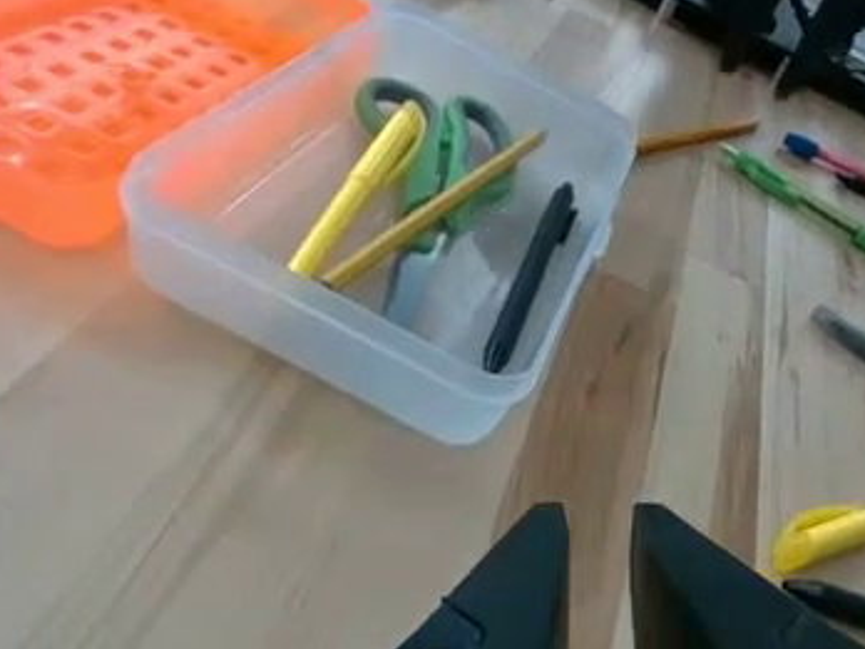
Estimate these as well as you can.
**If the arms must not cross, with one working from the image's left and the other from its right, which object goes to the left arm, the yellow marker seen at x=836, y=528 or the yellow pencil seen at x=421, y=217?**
The yellow pencil.

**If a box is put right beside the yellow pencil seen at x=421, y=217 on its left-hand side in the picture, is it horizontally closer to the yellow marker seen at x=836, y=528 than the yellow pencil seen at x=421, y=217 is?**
No.

